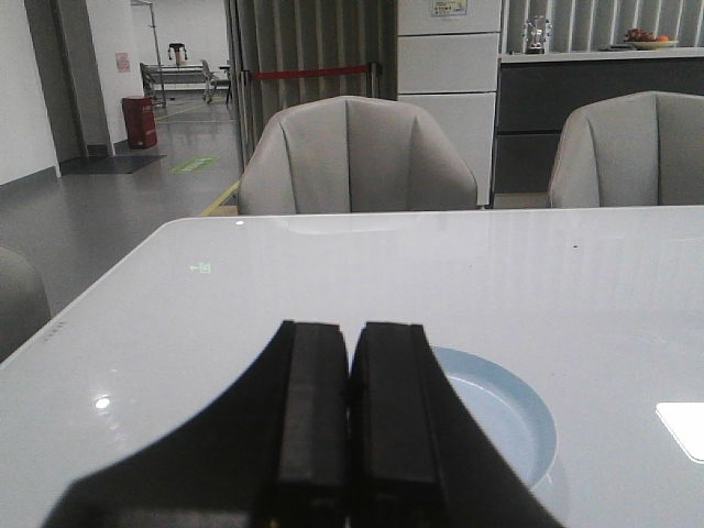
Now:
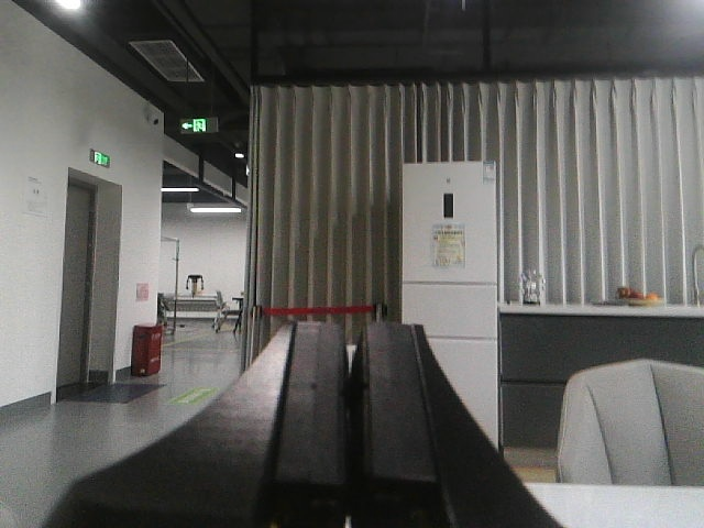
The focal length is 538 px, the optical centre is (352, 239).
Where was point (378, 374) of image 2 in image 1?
on the gripper
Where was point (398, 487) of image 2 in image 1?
on the gripper
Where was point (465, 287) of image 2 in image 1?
[466, 37]
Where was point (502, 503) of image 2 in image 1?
on the gripper
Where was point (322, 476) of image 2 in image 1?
on the gripper
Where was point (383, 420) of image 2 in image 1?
on the gripper
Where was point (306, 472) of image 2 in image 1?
on the gripper
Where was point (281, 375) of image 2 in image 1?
on the gripper
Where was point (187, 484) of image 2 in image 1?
on the gripper
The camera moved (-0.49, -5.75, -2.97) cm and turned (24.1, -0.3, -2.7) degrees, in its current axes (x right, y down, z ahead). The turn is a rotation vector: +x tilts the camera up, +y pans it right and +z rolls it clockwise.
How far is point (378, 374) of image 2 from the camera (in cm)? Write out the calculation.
In image 1: it moves with the camera, so can't triangulate
Estimated depth ≈ 9.3 cm
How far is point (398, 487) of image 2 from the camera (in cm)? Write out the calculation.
In image 1: it moves with the camera, so can't triangulate
Estimated depth ≈ 7.1 cm
